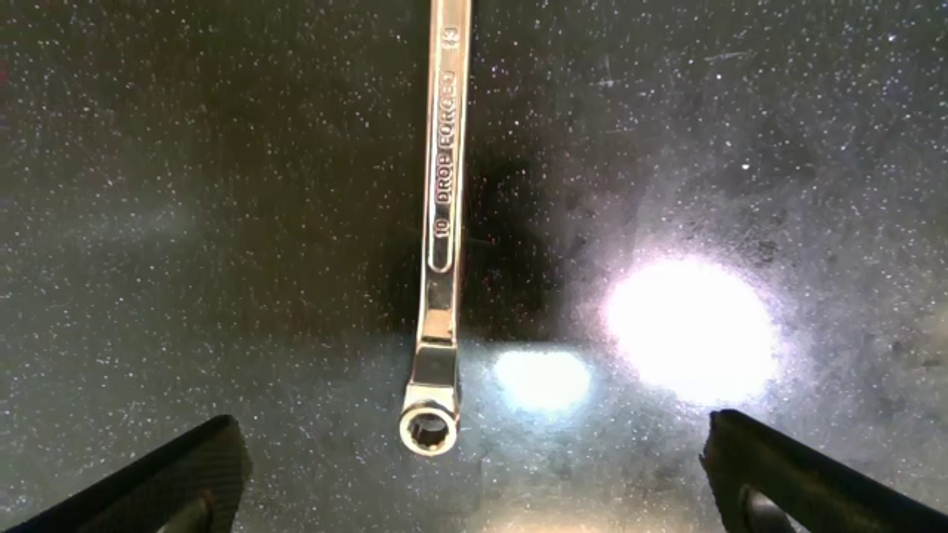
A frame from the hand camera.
Operator: how much further does the gripper need to advance to be level with the wrench @ (x=442, y=222)
(in millimeters) Reply in plain English.
Robot: The wrench @ (x=442, y=222) is 66 mm ahead.
Operator: Lining up with the wrench @ (x=442, y=222) — what's the left/right and up/down move for the gripper? (in millimeters) Reply in plain English.
Robot: Move 11 mm to the left and 22 mm up to align with the wrench @ (x=442, y=222).
